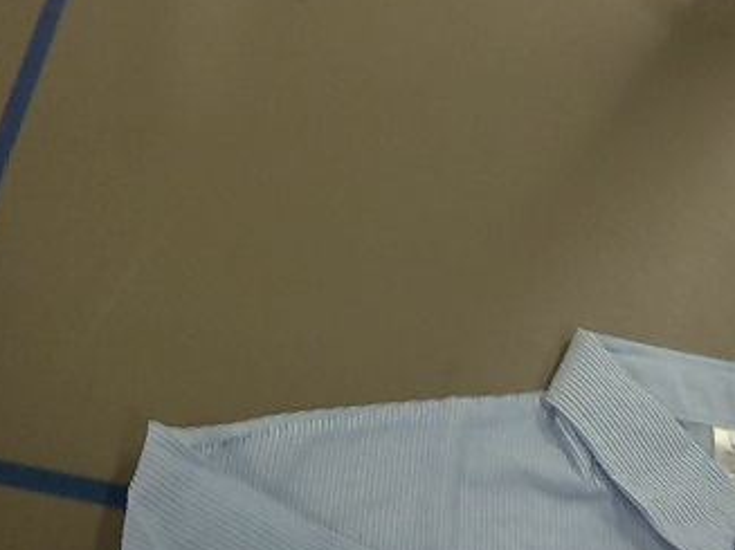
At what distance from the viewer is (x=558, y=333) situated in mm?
503

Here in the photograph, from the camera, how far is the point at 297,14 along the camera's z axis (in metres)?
0.568

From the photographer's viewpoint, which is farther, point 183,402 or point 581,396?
point 581,396

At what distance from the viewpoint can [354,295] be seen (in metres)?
0.491

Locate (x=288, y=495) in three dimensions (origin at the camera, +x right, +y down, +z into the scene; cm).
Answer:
(-3.3, 9.2, 43.2)

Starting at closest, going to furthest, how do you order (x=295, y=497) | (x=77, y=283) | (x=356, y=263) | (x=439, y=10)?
1. (x=295, y=497)
2. (x=77, y=283)
3. (x=356, y=263)
4. (x=439, y=10)

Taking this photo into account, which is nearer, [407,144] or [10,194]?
[10,194]

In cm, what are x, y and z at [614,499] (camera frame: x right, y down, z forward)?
(11.0, 10.0, 45.9)

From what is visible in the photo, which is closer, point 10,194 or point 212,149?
point 10,194

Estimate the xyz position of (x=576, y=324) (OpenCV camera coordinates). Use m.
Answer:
(0.102, 0.024, 0.508)

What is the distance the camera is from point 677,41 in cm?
61.4

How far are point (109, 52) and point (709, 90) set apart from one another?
33.1 cm

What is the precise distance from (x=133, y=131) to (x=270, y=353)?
0.133m

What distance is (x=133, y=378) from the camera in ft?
1.478

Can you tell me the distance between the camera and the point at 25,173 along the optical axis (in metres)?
0.489

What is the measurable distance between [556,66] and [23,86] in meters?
0.281

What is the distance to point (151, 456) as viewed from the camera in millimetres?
428

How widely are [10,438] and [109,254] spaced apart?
9.6 cm

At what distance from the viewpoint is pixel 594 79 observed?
58.7cm

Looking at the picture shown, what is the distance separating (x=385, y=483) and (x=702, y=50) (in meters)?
0.336

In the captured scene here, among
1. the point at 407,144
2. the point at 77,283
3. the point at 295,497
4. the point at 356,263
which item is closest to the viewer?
the point at 295,497

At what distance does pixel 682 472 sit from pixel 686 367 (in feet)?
0.187

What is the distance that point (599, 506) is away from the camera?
45.6 cm
